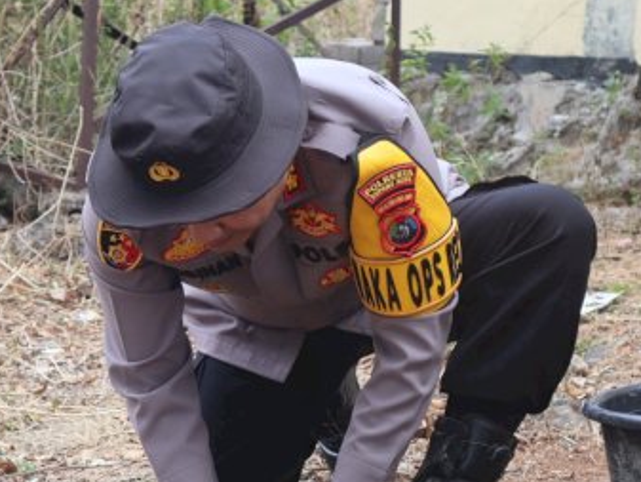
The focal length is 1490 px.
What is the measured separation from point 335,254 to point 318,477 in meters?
1.13

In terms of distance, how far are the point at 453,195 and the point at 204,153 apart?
956 millimetres

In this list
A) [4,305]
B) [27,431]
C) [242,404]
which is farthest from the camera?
[4,305]

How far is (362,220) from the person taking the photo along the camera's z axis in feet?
8.19

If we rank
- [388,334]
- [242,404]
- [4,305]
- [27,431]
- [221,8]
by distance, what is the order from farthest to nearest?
[221,8] > [4,305] > [27,431] > [242,404] > [388,334]

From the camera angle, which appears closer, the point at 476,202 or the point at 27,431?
the point at 476,202

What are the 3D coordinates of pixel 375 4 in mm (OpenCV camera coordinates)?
(413, -1774, 11305)

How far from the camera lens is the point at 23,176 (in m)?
6.44

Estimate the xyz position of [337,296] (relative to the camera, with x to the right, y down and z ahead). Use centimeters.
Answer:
(3, 11, 290)

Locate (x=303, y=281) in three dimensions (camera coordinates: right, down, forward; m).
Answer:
(-0.03, 0.07, 2.77)

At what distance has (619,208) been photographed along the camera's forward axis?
719 centimetres

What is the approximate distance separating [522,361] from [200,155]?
951 mm

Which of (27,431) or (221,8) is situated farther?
(221,8)

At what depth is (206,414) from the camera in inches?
126

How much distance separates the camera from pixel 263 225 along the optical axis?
2549 mm

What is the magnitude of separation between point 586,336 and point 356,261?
2399 millimetres

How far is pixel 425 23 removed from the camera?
316 inches

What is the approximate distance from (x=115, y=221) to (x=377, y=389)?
621 mm

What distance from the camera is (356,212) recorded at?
2495 millimetres

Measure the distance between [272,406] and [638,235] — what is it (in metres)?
3.66

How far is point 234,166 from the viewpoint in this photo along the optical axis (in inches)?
87.5

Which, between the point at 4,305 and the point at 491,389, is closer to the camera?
the point at 491,389

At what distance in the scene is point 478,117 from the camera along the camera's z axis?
799cm
